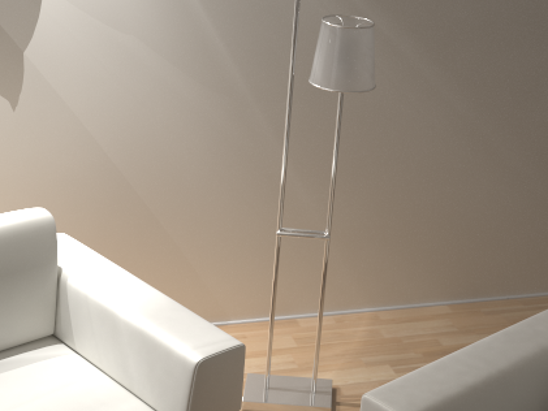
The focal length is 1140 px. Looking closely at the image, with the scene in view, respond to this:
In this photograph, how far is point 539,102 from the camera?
14.4ft

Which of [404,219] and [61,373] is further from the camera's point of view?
[404,219]

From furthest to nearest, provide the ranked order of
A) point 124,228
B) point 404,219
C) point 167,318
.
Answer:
point 404,219 → point 124,228 → point 167,318

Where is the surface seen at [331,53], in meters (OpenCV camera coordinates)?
(0.17, -0.45, 3.36)

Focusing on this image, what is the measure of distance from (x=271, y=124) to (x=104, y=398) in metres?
1.34

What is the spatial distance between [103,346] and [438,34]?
5.67 ft

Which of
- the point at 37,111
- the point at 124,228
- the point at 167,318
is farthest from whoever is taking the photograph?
the point at 124,228

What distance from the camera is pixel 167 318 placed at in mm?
3138

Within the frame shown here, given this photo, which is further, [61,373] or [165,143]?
[165,143]

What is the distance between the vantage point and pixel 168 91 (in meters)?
3.94

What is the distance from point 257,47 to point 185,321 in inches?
47.8

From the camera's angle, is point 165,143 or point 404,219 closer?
point 165,143

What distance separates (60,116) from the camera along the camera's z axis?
387 cm

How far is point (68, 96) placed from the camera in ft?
12.6

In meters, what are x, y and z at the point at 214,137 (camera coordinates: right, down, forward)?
(-0.21, -0.24, 4.05)

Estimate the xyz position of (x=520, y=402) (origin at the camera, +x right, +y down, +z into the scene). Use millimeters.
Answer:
(653, 522, 3028)

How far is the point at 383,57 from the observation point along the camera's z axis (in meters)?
4.12

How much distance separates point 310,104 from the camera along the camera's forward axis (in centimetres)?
411

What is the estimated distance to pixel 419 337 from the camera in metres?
4.34

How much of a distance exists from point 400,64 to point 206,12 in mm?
757

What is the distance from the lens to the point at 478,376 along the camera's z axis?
2.94 metres

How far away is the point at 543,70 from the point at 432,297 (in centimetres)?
101

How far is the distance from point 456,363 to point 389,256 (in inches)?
58.0
